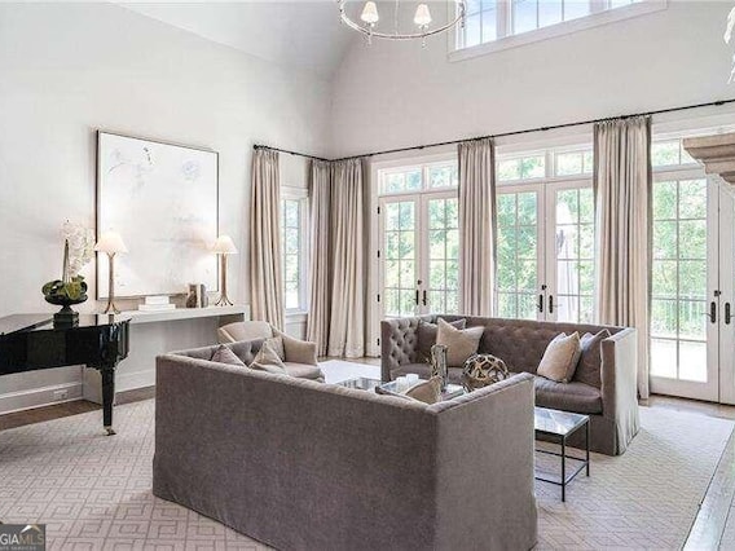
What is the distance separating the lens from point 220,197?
22.6 feet

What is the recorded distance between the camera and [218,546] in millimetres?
2680

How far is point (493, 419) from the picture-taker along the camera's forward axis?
2335 millimetres

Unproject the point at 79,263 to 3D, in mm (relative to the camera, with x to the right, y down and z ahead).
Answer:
(-2794, -119, 5401)

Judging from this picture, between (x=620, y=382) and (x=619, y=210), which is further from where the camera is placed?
(x=619, y=210)

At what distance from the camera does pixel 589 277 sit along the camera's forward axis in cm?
608

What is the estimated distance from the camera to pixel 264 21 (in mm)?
6999

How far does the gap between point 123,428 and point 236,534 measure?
91.2 inches

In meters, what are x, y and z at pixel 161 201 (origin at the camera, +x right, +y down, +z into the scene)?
(-2.31, -0.83, 6.21)

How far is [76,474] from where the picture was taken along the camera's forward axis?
3.67 metres

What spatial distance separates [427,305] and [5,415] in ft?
15.8

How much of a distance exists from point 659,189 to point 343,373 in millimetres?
4094

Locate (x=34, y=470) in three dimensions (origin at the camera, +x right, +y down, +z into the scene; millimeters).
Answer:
(-2237, 1309, 3742)

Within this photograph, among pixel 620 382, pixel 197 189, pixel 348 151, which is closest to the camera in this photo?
pixel 620 382

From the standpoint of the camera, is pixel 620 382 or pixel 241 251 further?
pixel 241 251

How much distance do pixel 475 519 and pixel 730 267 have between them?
440 cm

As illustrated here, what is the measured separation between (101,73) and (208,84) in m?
1.31

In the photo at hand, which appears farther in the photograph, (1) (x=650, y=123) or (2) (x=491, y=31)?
(2) (x=491, y=31)

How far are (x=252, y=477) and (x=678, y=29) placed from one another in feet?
18.8

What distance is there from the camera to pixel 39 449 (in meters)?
4.15

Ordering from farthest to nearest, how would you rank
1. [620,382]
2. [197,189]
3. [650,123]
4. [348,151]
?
[348,151] → [197,189] → [650,123] → [620,382]

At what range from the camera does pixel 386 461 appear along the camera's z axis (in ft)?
7.15

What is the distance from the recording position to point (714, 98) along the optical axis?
526 centimetres
